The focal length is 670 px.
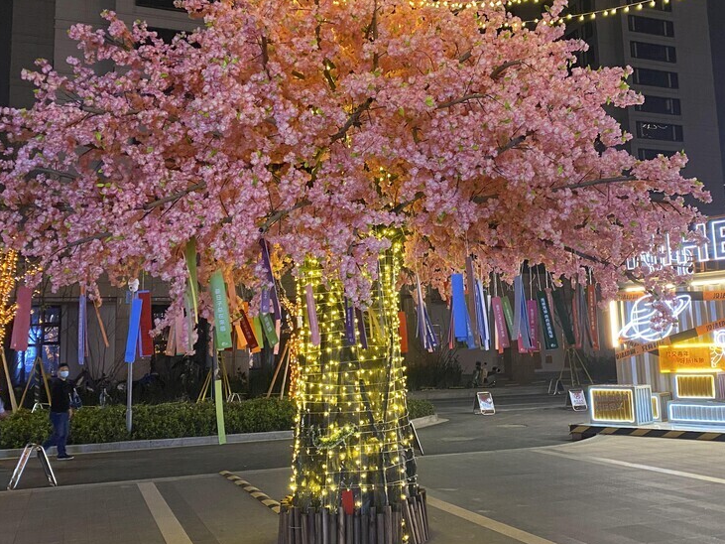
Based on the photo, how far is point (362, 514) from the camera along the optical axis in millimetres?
6178

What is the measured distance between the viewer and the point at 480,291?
7538 mm

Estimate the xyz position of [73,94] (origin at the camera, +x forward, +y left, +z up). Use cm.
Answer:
(617, 261, 161)

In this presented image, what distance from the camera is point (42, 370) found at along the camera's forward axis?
56.6ft

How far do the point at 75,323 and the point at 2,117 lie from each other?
24961 millimetres

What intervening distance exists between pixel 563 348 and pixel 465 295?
27.0 metres

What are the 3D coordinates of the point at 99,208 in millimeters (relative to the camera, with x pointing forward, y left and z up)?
(5734, 2197, 532)

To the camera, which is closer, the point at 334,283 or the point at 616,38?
the point at 334,283

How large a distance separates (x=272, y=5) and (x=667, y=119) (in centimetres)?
6036

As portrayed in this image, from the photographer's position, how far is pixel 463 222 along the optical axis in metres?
5.79

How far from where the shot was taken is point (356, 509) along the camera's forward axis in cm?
622

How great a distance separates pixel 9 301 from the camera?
2249 centimetres

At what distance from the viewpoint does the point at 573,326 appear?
12276mm

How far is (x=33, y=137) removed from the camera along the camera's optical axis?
5.81 metres

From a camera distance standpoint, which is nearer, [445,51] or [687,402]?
[445,51]

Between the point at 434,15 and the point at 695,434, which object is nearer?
the point at 434,15

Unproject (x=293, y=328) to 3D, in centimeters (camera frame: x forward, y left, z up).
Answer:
(1703, 173, -139)

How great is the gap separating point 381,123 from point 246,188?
1344 mm

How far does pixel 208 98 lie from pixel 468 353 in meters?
34.3

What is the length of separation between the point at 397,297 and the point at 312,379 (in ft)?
3.93

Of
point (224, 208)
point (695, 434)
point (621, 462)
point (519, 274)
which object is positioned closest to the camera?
point (224, 208)

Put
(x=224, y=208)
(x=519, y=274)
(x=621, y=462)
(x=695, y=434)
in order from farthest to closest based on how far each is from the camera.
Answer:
(x=695, y=434) > (x=621, y=462) > (x=519, y=274) > (x=224, y=208)

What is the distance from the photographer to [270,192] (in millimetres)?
6132
